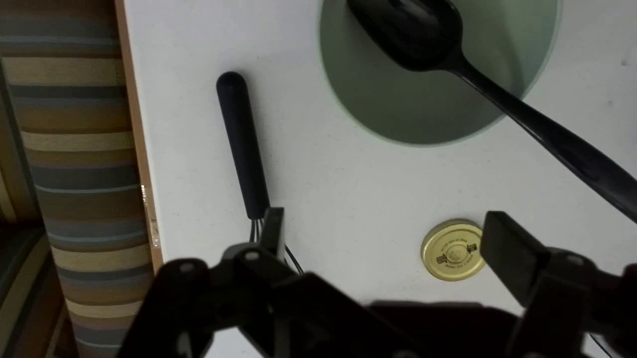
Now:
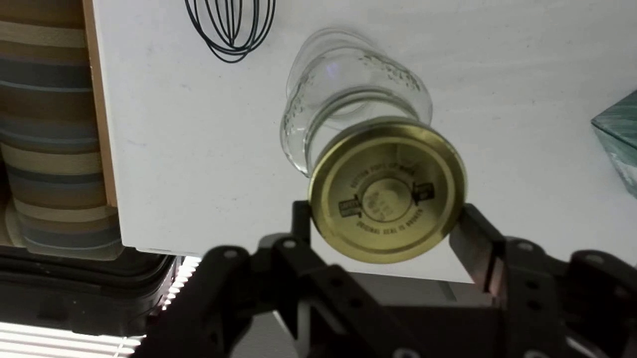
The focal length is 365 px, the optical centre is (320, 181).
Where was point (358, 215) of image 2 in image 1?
moved
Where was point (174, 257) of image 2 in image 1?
out of view
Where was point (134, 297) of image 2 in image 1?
out of view
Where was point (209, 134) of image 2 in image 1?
out of view
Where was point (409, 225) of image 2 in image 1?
moved
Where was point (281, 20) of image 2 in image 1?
hidden
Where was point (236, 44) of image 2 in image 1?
hidden
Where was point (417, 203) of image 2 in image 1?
moved
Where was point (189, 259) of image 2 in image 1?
out of view
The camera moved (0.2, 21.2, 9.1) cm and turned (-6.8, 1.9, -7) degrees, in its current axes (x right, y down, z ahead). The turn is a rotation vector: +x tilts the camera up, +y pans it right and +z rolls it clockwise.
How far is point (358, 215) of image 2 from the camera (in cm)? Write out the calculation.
Match in image 1: it moved, so can't triangulate
Estimated depth ≈ 15.3 cm
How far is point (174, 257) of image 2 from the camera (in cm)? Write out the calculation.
Match in image 1: out of view, so can't triangulate
Estimated depth ≈ 82.1 cm
